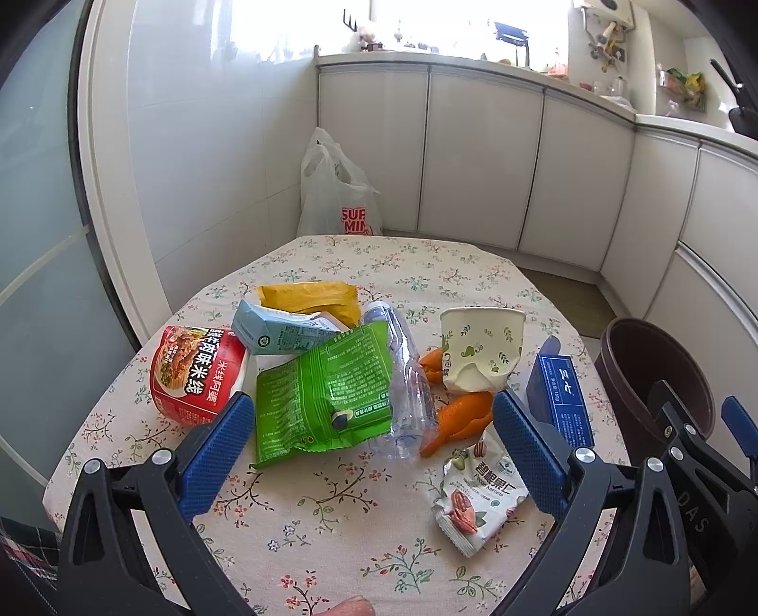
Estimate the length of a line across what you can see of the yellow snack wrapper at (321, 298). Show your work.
Physical size ≈ 12.1 cm
Opposite edges: (268, 285), (359, 308)
Size in the image = √((359 − 268)² + (308 − 285)²) = 94 px
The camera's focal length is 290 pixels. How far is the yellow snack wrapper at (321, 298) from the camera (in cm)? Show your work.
Distance = focal length × physical size / size in the image = 290 × 12.1 / 94 = 37.3 cm
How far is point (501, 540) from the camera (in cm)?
16.1
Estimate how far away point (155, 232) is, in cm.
41.7
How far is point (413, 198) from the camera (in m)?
1.011
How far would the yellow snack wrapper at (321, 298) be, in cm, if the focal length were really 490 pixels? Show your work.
Distance = focal length × physical size / size in the image = 490 × 12.1 / 94 = 63.1 cm
